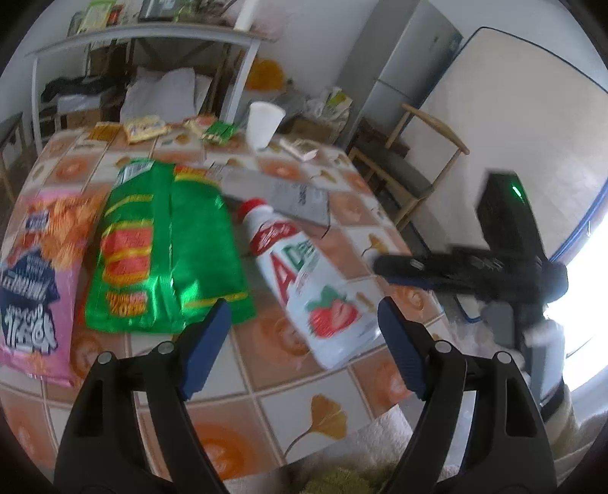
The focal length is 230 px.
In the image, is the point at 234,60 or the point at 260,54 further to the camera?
the point at 260,54

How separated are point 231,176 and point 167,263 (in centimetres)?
18.0

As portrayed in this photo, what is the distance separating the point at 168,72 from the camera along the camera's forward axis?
93.5 cm

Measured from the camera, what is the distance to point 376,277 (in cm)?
31.9

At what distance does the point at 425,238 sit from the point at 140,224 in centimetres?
160.6

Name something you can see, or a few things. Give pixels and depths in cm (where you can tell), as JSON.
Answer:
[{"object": "grey box", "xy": [281, 194], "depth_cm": 32.2}, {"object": "green snack bag", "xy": [167, 247], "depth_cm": 17.6}, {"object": "white paper cup", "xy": [264, 124], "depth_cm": 41.7}, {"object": "pink snack bag", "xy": [34, 281]}, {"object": "white drink bottle", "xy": [304, 281], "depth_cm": 19.5}, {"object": "wooden chair", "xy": [400, 170], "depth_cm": 99.8}]

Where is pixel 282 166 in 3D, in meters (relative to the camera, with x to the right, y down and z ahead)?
(-0.045, -0.150, 0.443)

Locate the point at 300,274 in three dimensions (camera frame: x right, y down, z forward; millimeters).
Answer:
(-4, 27, 199)

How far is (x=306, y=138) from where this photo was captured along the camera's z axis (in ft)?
4.90

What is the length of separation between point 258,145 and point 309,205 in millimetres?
225

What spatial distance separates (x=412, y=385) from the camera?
0.07 meters

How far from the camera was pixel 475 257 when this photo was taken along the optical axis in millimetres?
120

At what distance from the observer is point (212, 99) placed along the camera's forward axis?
127.5cm

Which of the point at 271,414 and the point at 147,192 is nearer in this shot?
the point at 271,414

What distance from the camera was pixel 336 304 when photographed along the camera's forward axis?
0.596 feet

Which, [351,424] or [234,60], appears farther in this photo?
[234,60]

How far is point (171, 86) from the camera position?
0.95m

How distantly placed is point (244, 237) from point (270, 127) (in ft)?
0.90
